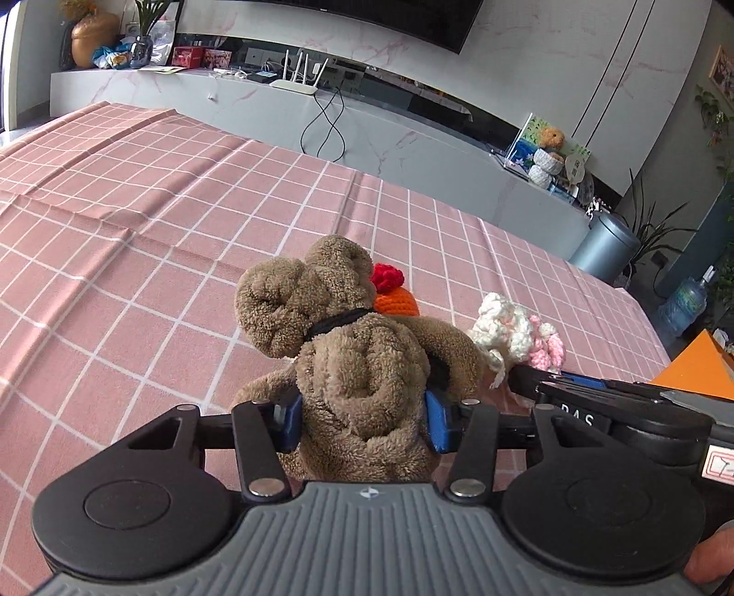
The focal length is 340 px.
Distance of the spot at pixel (x=254, y=190) from the lens? Give it in cm. Leave out the unit. 33.4
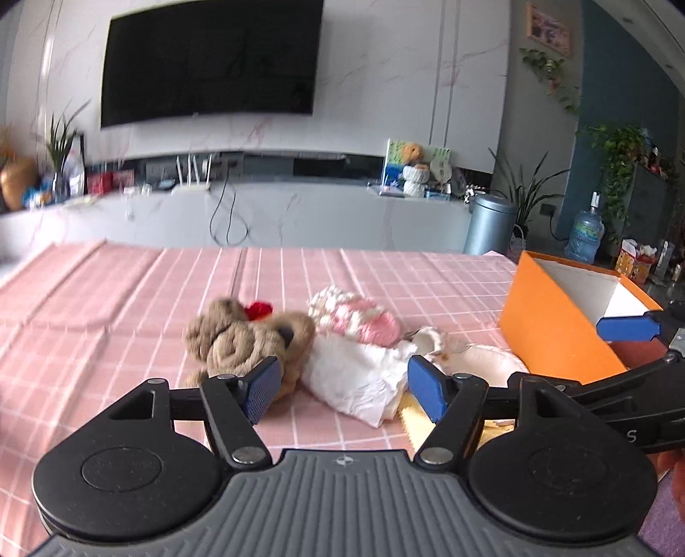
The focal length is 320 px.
Distance of the spot at pixel (x=541, y=224) from the lens? Give it in cm. Leave out the unit. 206.9
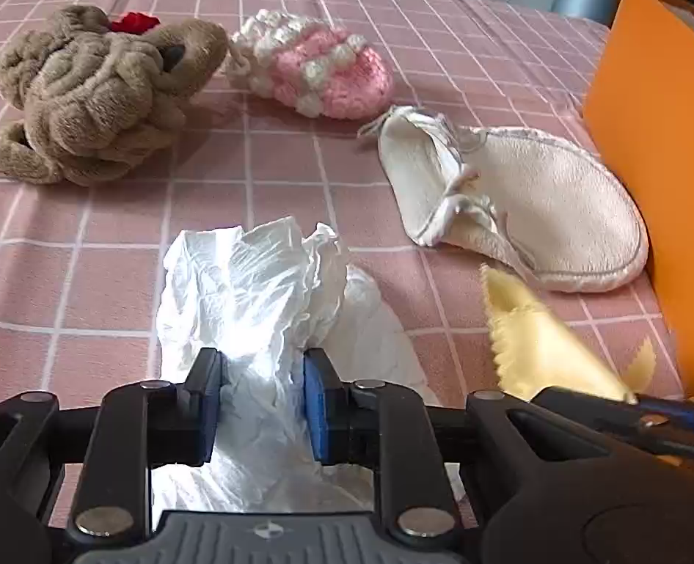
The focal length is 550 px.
Distance of the spot at pixel (x=427, y=99) from the lens? Give it in cm. Leave out the unit. 35.8
